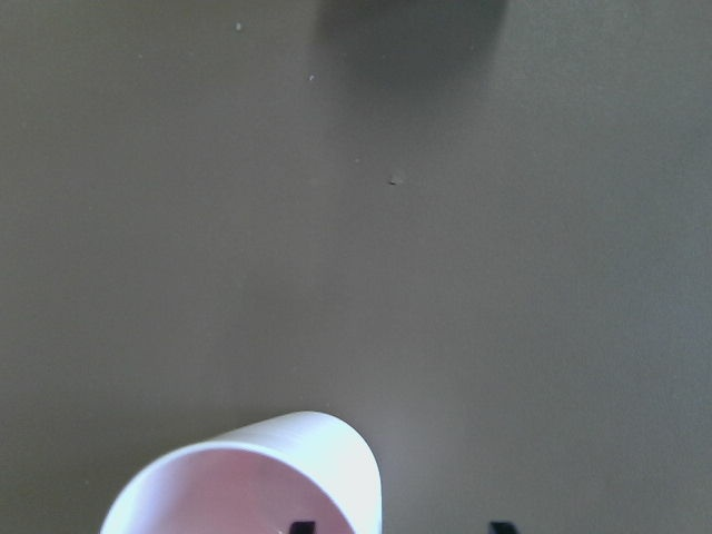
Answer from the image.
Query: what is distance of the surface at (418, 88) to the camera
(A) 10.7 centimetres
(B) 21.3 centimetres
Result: B
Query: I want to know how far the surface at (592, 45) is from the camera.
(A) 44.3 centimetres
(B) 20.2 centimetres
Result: B
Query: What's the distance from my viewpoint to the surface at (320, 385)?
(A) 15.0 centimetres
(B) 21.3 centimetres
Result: B
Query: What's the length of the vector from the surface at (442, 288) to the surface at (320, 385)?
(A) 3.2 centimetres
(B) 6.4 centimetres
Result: B
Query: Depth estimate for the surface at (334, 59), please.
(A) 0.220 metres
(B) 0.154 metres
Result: A
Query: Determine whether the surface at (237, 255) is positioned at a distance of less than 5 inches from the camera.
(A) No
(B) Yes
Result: A
